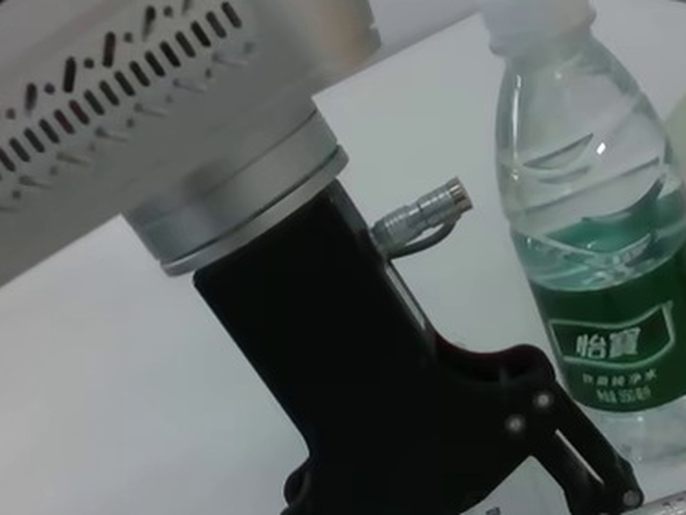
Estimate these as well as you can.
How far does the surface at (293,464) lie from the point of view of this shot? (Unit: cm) 47.6
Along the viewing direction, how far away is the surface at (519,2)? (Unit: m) 0.323
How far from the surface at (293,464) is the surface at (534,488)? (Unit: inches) 4.6
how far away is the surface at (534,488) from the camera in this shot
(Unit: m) 0.404
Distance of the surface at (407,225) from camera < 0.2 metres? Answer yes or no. no
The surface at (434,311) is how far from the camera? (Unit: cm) 53.9
